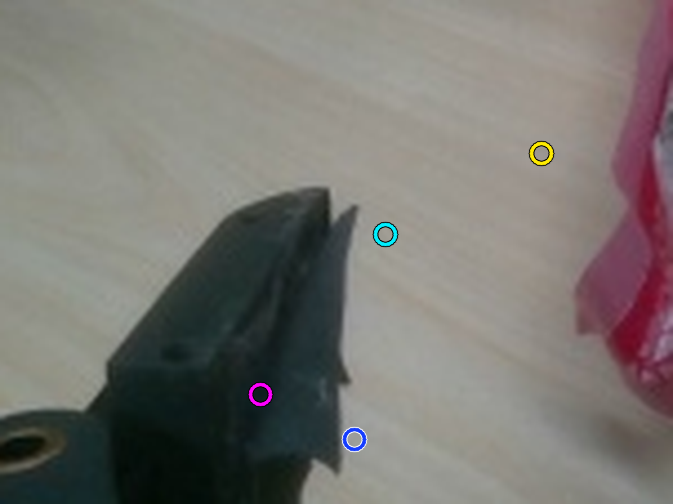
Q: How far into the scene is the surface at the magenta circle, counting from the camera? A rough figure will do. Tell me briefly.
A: The range from the camera to the surface at the magenta circle is 79 millimeters.
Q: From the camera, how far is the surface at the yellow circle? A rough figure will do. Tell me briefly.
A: Looking through the camera, the surface at the yellow circle is about 193 millimeters away.
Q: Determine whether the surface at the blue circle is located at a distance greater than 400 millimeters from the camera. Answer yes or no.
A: No.
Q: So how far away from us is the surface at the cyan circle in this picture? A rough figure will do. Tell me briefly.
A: The surface at the cyan circle is at a depth of 194 millimeters.
